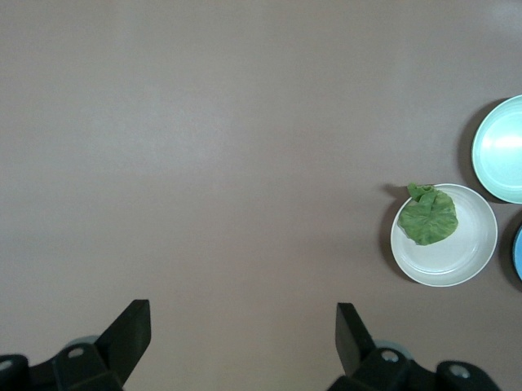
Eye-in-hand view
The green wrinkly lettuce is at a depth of 58.8 centimeters.
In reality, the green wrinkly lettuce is 10.7 centimeters wide.
